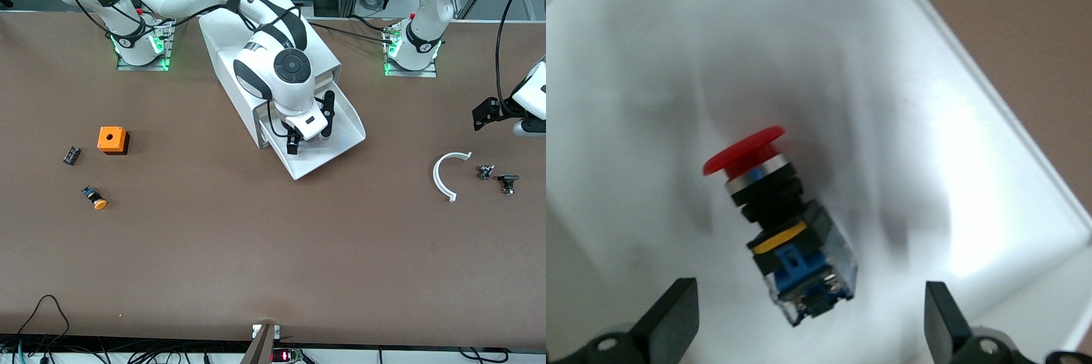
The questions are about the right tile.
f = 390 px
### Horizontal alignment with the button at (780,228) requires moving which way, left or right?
Pretty sure it's left.

